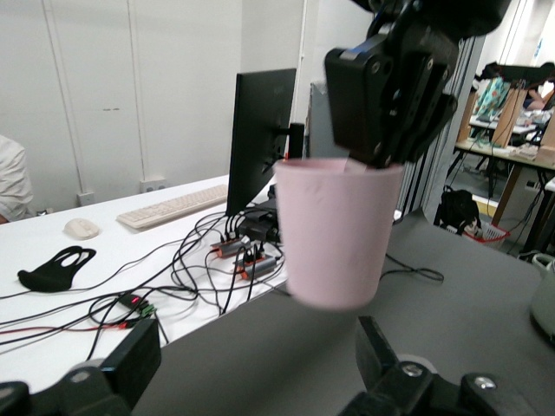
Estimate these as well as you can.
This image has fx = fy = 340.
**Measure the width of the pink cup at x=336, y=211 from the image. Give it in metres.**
0.078

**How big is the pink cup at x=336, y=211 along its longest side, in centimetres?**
12.4

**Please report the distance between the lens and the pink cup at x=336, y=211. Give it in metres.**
0.221

